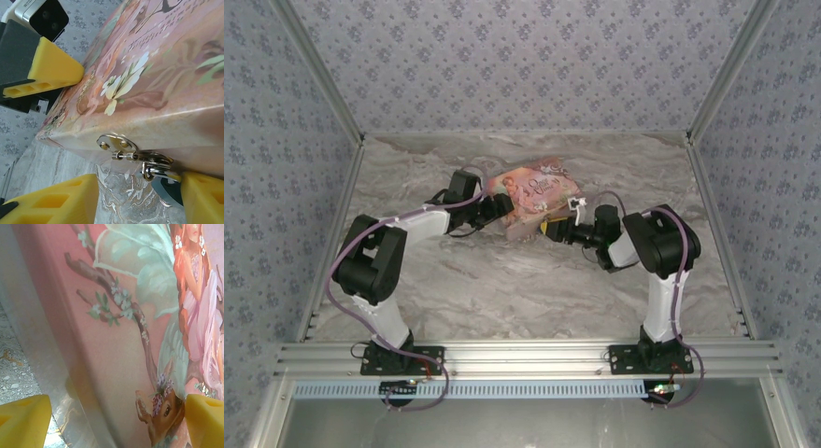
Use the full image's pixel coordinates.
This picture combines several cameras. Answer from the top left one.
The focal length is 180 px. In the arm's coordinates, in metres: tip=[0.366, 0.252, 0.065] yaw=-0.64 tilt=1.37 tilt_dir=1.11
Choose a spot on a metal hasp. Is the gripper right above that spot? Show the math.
Metal hasp: at (114, 142)
Going straight down, the gripper lands at: (167, 196)
Offset right in the picture ~ 0.015 m (as if seen from straight overhead; perspective puts the point's pixel left of the landing spot)
Offset up in the picture ~ -0.001 m
Picture right, in the arm's axes = (cos(yaw), sin(yaw)) = (cos(-0.64), sin(-0.64)) = (0.802, -0.597)
Picture up, in the arm's axes = (-sin(yaw), cos(yaw)) = (0.597, 0.802)
Move = offset right * picture right + offset up * picture up = 0.015 * (0.802, -0.597) + (-0.001) * (0.597, 0.802) = (0.011, -0.010) m
New position = tip + move = (0.366, 0.252) + (0.011, -0.010) = (0.377, 0.242) m
Length of the move = sqrt(0.011**2 + (-0.010)**2) = 0.015 m
Lined up (within 0.02 m)? 0.015 < 0.02, so yes
